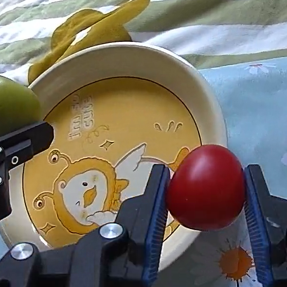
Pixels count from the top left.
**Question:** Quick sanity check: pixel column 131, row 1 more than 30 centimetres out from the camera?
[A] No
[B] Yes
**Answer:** [B]

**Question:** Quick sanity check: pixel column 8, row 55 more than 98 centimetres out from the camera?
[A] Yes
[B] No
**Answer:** [B]

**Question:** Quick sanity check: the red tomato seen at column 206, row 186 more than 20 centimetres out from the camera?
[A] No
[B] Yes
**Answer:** [A]

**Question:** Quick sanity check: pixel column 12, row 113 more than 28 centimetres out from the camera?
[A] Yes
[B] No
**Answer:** [B]

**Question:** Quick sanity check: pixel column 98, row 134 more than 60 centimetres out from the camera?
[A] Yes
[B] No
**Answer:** [B]

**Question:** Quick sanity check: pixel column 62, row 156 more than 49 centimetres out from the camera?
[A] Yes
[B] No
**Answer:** [B]

